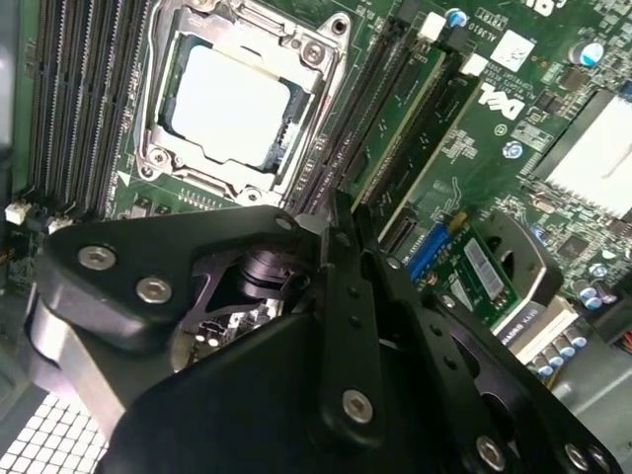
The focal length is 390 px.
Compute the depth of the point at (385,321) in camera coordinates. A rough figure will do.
Seen from the camera, the point at (385,321) lies at a depth of 4 in.
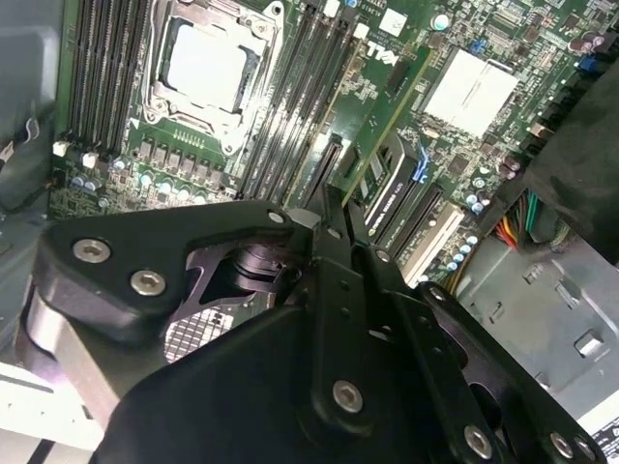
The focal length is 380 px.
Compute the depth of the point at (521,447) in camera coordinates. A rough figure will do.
Seen from the camera, the point at (521,447) lies at a depth of 3 in.
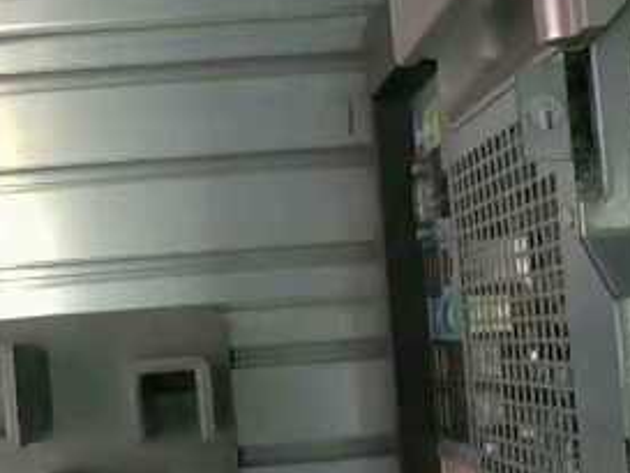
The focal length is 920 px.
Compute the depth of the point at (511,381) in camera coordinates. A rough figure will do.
Seen from the camera, the point at (511,381) lies at a depth of 11 in.
